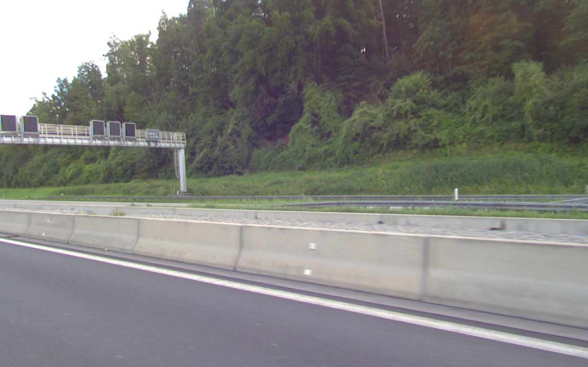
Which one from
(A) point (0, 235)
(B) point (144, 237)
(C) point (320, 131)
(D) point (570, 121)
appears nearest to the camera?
(B) point (144, 237)

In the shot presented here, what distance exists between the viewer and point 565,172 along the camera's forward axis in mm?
33171

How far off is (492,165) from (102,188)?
64.4m

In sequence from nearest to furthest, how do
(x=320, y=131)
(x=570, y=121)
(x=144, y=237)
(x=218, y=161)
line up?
1. (x=144, y=237)
2. (x=570, y=121)
3. (x=320, y=131)
4. (x=218, y=161)

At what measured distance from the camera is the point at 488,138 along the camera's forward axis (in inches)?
1683

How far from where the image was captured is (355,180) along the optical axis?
140 ft

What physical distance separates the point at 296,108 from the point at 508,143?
31394 millimetres

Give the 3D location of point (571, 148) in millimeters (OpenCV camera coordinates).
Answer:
(24062, -2956, 38907)

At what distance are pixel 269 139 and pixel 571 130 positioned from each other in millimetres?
40827

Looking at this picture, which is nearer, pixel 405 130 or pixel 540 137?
pixel 540 137

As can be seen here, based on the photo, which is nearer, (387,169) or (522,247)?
(522,247)

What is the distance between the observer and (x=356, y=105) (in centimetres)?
6311

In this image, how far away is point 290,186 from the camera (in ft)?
156

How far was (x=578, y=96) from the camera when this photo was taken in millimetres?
37695

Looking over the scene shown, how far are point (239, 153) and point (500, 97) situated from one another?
33422 mm

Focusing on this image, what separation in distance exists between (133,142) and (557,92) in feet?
143

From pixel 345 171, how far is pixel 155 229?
4029 centimetres

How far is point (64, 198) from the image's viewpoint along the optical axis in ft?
249

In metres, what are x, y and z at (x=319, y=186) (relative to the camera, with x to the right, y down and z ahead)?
(2.57, 0.25, 44.04)

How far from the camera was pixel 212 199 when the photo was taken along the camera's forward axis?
47.3 metres

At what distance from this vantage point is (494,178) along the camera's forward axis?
3527 cm

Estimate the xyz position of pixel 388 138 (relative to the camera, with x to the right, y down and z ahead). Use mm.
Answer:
(10286, -4797, 47245)

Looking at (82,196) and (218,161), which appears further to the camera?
(82,196)
